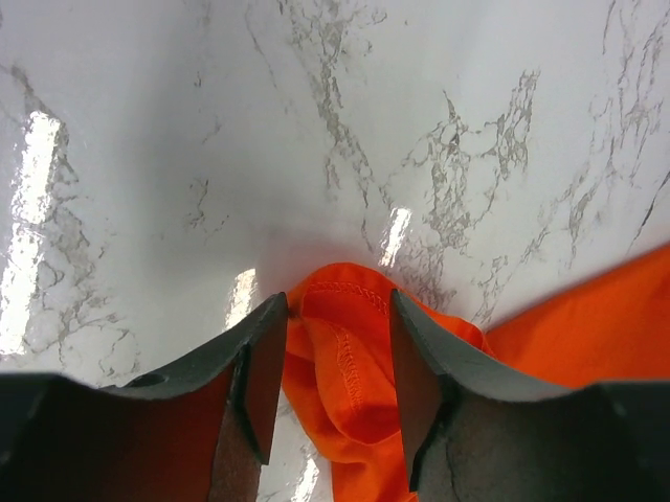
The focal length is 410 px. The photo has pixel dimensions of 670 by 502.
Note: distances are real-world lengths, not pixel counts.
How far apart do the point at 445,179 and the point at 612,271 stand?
0.555 feet

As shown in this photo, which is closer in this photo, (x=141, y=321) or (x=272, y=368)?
(x=272, y=368)

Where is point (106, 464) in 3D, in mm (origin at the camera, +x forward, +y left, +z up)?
(42, 24, -22)

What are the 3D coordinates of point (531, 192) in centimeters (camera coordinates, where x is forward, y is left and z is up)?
(22.1, -10.3, 3.2)

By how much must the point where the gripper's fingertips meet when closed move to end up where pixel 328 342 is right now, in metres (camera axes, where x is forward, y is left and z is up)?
(0.021, 0.004, -0.019)

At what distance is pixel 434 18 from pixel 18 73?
0.14 m

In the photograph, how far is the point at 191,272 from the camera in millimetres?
156

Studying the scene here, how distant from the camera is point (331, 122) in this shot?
16.0 cm

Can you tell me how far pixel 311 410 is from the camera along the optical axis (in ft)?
0.62

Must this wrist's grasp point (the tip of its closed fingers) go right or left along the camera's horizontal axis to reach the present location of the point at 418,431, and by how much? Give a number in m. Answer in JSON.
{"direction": "right", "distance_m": 0.020}

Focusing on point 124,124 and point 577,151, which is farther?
point 577,151

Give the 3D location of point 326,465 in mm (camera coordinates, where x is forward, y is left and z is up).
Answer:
(225, 8, -118)

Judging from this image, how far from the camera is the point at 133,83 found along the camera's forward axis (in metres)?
0.13

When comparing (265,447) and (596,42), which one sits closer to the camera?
(265,447)

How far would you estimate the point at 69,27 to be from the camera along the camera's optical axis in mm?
117

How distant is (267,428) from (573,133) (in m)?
0.21

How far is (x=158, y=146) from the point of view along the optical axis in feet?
0.45

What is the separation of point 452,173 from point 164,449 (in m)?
0.17

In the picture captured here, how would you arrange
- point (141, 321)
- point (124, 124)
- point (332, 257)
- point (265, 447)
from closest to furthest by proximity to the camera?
1. point (265, 447)
2. point (124, 124)
3. point (141, 321)
4. point (332, 257)

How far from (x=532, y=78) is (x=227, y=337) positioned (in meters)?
0.18

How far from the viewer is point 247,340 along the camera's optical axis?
0.10 meters

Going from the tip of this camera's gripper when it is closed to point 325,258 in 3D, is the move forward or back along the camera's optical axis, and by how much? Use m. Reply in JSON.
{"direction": "forward", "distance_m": 0.031}

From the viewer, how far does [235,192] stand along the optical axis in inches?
6.03

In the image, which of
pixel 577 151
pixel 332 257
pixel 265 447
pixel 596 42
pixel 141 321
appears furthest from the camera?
pixel 577 151

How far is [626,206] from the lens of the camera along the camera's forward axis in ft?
0.86

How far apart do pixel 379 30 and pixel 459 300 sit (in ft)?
0.46

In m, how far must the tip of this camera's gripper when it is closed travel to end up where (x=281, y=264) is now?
0.04
